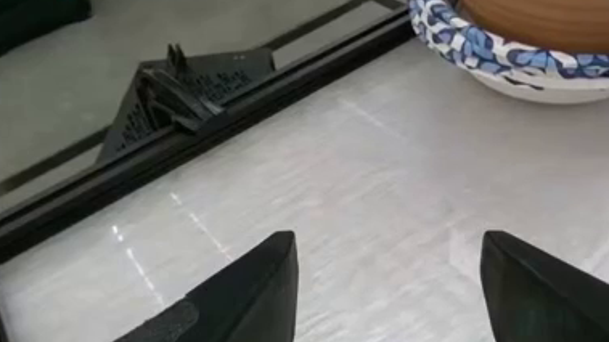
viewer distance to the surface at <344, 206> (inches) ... 12.0
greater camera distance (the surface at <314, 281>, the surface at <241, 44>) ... surface at <241, 44>
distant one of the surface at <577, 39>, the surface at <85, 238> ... surface at <85, 238>
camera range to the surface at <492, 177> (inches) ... 11.9
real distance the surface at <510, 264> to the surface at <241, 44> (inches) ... 65.8
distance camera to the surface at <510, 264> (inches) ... 3.5
